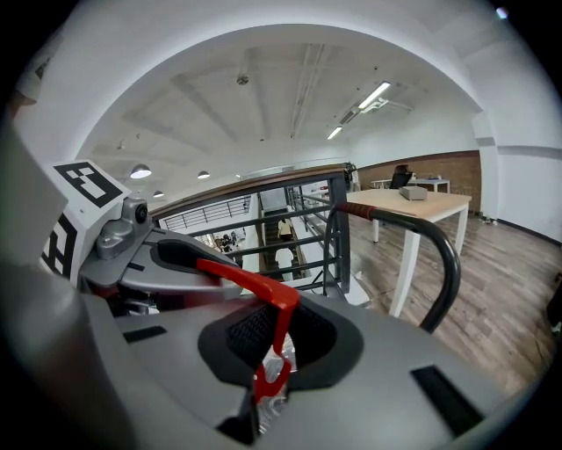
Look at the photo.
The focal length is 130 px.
3D distance between the point at (x=358, y=253) and the point at (x=289, y=155) - 5.74 meters
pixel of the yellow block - yellow block not visible
the point at (x=363, y=272) z distance from camera - 1.22 meters
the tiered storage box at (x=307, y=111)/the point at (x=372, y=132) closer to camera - tiered storage box not visible
